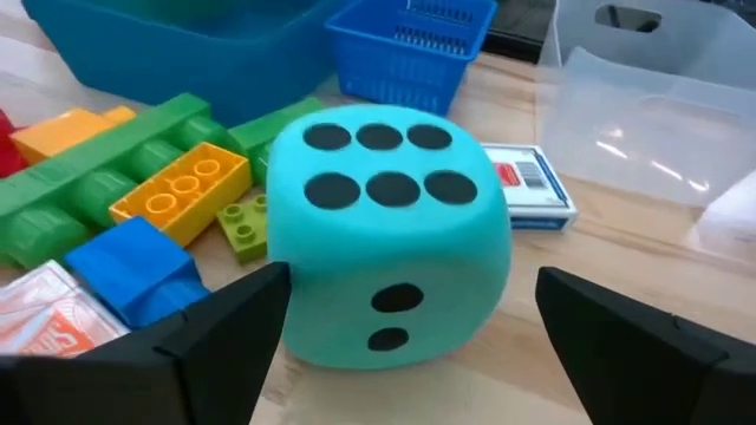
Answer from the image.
Input: If the wrist camera were aimed at the teal dice cube at (390, 236), which way should it pan to aim at the green brick at (242, 218), right or left?
Output: left
Input: If a depth cutoff kept only the closer of the teal dice cube at (390, 236) and the green brick at (242, 218), would the teal dice cube at (390, 236) be kept?
Output: yes
Input: After exchanging the positions of the teal dice cube at (390, 236) and the green brick at (242, 218), would the camera see the green brick at (242, 218) as the nearer of the two?
Output: yes
Input: Trading the positions of the green brick at (242, 218) and the teal dice cube at (390, 236), which of them, the teal dice cube at (390, 236) or the green brick at (242, 218), moves to the right?
Output: the green brick
